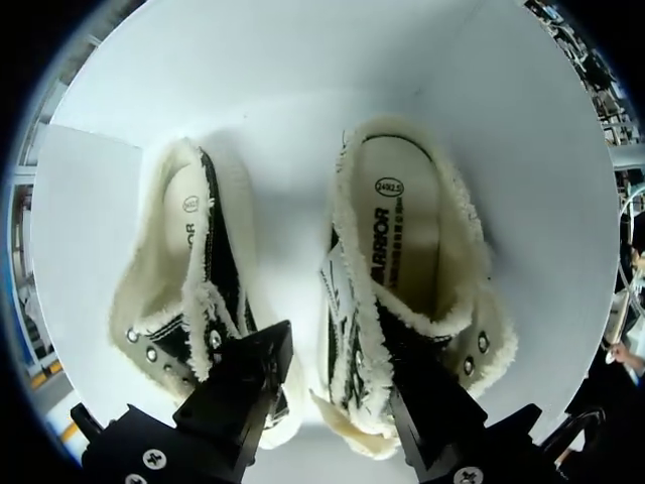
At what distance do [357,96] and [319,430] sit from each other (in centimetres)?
33.2

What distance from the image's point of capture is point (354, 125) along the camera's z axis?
0.468 feet

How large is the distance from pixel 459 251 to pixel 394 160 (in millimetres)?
67

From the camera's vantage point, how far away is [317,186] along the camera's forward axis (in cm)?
14.8

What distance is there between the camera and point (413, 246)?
0.13 meters

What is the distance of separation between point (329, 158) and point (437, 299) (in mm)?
123

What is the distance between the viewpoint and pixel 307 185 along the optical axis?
148 mm

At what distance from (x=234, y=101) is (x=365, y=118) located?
11.4 centimetres

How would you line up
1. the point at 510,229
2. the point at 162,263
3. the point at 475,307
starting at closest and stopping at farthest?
the point at 475,307
the point at 162,263
the point at 510,229

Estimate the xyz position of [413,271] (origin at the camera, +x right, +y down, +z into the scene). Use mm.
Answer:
(55, 15, 129)

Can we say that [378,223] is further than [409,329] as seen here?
Yes

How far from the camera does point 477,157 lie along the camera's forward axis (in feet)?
0.47

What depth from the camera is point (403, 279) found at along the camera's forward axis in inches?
5.14

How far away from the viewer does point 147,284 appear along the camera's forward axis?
0.334ft

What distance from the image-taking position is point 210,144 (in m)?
0.14

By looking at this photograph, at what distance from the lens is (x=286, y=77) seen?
13.9 centimetres

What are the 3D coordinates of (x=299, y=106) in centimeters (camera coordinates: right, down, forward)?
(-2.3, -11.2, 14.1)

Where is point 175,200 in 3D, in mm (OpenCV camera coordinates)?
(-117, -37, 130)

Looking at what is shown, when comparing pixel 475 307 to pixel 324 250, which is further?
pixel 324 250

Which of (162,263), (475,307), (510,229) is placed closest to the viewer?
(475,307)

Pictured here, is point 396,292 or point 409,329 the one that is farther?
point 396,292

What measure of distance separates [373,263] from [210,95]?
0.691ft

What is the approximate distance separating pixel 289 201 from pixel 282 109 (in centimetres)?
7.8
